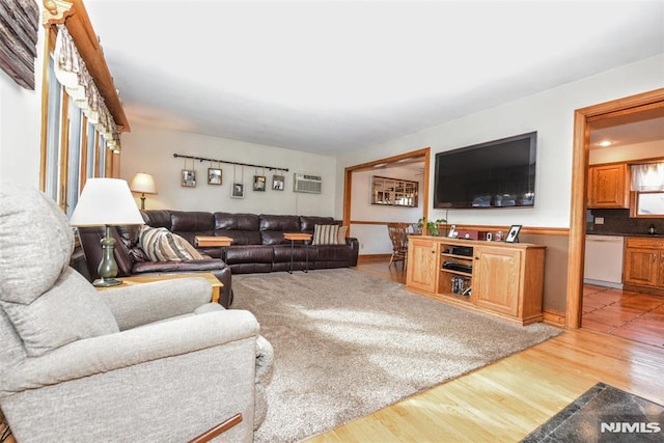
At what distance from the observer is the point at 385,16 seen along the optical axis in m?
2.06

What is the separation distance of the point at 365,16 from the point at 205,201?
4390 millimetres

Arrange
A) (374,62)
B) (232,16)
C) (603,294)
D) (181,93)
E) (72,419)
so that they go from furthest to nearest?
(603,294) > (181,93) > (374,62) > (232,16) > (72,419)

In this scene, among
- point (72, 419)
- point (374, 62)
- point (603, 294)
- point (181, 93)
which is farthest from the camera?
point (603, 294)

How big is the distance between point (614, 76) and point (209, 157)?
5499 millimetres

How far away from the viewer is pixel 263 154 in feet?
19.7

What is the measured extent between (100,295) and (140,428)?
64cm

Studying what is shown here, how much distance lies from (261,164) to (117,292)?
4.91 metres

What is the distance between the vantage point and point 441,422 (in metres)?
1.40

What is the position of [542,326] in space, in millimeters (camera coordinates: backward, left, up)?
(-2779, -1939, -967)

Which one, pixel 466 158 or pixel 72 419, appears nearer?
pixel 72 419

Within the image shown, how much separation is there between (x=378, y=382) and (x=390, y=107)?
3.09 metres

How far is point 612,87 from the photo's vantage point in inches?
104

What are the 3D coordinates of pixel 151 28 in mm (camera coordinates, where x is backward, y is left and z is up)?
(-2314, 1383, 1483)

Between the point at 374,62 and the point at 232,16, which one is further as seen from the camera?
the point at 374,62

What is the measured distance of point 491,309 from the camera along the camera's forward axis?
3.00 metres

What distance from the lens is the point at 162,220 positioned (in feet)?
15.1

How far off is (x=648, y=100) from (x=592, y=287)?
129 inches

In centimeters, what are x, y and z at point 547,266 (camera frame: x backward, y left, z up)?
(-298, -213, -44)

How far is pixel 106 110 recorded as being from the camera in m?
3.12

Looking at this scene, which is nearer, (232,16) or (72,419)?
(72,419)

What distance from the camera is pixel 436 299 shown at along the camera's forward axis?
3.52m

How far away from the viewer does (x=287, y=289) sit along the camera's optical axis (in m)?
3.72
